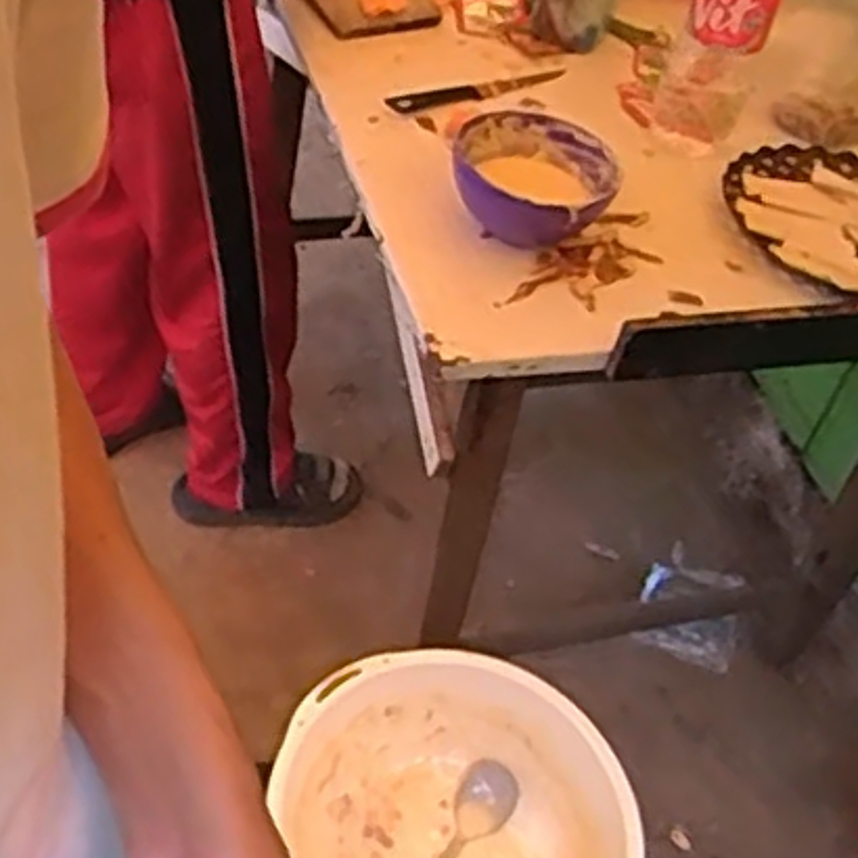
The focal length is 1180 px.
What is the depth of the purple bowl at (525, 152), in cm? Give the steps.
Endpoints: (453, 179), (620, 179)
True size ~ 15.4 cm
Apparent size = 620 - 453 = 167 px
Depth = focal length * true size / apparent size = 1180 * 15.4 / 167 = 108.8 cm
